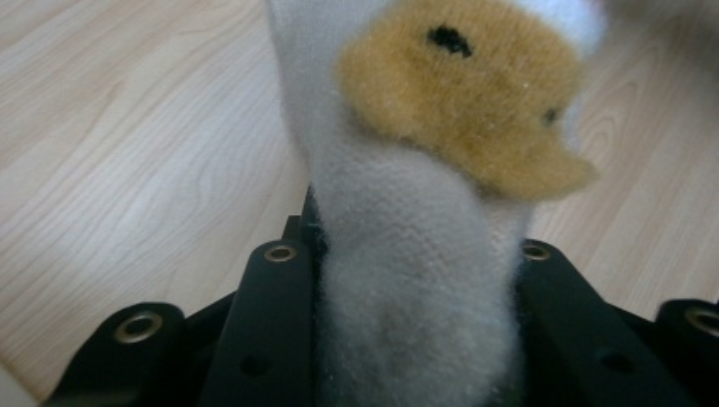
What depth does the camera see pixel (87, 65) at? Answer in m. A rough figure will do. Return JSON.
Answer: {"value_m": 0.20}
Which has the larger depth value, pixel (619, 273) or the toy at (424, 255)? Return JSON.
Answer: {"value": "pixel (619, 273)"}
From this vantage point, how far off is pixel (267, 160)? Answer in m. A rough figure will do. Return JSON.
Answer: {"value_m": 0.21}
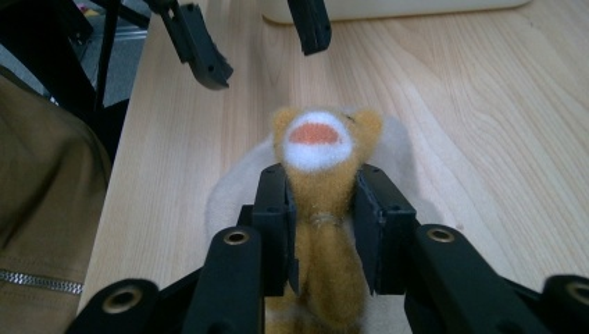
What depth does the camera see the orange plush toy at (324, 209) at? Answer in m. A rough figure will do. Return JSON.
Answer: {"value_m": 0.09}
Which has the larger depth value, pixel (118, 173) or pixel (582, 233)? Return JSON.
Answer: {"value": "pixel (118, 173)"}
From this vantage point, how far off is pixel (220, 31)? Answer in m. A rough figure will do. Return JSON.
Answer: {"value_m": 0.29}
